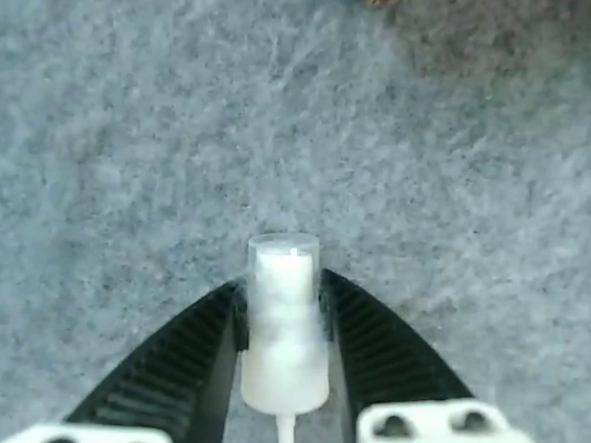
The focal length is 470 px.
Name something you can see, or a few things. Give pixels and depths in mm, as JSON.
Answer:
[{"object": "grey mat", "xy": [104, 126], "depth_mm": 122}]

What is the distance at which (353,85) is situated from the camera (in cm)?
11.6

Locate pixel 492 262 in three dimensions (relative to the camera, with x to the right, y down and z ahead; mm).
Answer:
(51, 11, 125)

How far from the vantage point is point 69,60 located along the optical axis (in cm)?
11.9

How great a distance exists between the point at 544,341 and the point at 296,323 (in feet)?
0.219

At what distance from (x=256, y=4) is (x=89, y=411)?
3.72 inches

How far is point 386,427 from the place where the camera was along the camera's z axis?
0.078 metres

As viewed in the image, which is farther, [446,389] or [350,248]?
[350,248]

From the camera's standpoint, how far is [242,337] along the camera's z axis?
12.3 cm

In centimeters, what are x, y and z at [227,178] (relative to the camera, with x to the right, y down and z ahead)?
(-1.8, -1.1, 12.3)

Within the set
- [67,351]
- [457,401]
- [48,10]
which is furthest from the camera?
[67,351]

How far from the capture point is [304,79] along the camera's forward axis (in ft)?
0.382

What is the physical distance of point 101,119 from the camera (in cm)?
12.2

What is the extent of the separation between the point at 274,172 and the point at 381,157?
2.7 centimetres

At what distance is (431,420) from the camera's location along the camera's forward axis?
7.7 centimetres

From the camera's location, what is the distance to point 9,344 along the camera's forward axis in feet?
0.459

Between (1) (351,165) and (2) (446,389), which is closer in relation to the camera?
(2) (446,389)

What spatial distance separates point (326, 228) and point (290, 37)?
0.160 ft
